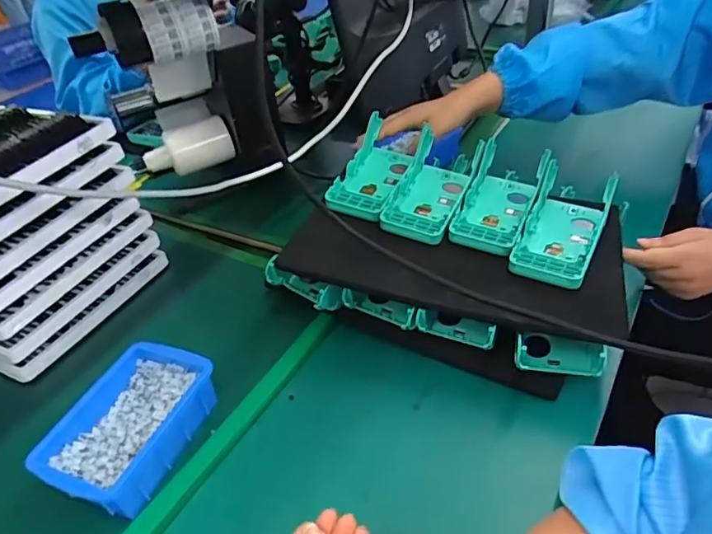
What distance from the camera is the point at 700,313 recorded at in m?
0.693

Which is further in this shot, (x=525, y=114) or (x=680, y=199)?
(x=680, y=199)

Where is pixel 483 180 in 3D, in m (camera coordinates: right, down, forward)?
(0.165, -0.111, 0.680)

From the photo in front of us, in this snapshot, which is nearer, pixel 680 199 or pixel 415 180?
pixel 415 180

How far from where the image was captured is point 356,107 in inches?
32.78

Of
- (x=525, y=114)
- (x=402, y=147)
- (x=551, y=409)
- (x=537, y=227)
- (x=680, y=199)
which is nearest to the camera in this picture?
(x=551, y=409)

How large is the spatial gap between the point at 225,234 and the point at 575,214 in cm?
47.6

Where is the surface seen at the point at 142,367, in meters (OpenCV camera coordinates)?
(-0.214, 0.102, 0.535)

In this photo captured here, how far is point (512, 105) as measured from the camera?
722 millimetres

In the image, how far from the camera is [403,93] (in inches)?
33.86

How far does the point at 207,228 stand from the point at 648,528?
64.7cm

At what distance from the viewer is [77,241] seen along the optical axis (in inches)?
23.85

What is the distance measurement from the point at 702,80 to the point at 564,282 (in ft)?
1.479

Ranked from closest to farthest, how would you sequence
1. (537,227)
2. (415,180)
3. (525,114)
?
(537,227), (415,180), (525,114)

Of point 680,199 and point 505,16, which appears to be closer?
point 680,199

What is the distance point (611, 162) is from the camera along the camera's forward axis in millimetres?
977

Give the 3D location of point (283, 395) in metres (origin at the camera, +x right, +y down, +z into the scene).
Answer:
(-0.074, 0.133, 0.547)

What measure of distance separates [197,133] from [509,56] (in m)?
0.466

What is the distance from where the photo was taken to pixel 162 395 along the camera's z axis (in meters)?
0.509

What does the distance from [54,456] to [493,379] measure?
412 millimetres

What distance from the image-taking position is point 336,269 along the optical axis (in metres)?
0.527

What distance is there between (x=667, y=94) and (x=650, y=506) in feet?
2.038

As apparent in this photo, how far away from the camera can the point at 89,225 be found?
0.617 meters
